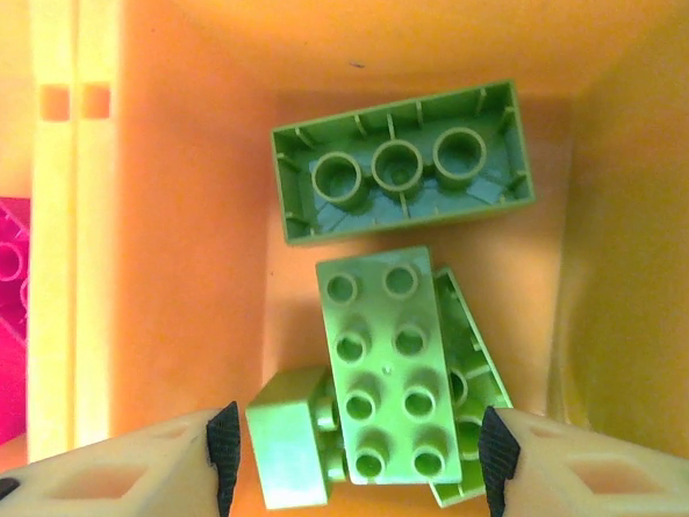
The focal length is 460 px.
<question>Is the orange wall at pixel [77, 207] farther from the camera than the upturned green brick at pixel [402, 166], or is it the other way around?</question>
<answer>The upturned green brick</answer>
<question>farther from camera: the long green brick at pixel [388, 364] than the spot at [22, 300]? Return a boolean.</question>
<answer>False</answer>
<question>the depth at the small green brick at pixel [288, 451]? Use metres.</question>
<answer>0.131 metres</answer>
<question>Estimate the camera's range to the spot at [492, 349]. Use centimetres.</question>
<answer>14.9 centimetres</answer>
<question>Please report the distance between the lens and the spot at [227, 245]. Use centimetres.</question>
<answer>13.1 centimetres</answer>
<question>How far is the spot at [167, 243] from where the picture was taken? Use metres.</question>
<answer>0.103 metres</answer>
